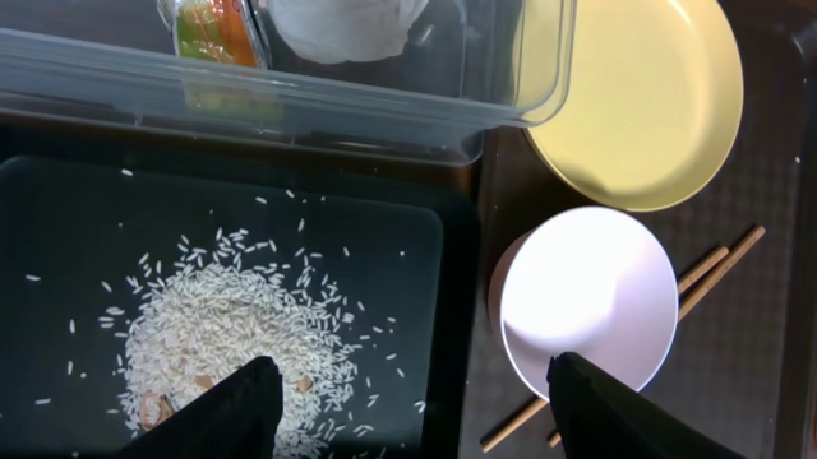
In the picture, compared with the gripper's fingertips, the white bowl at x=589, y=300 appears higher.
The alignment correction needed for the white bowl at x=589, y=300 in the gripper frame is 12.4 cm to the right and 9.8 cm down.
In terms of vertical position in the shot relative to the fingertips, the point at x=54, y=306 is further up.
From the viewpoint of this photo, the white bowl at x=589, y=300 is 28.8 cm away.
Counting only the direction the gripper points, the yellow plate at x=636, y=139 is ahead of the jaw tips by 23.1 cm.
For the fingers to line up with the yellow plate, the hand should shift 16.5 cm to the right.
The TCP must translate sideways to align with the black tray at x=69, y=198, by 18.4 cm to the left.
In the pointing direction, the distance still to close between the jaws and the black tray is 13.4 cm.
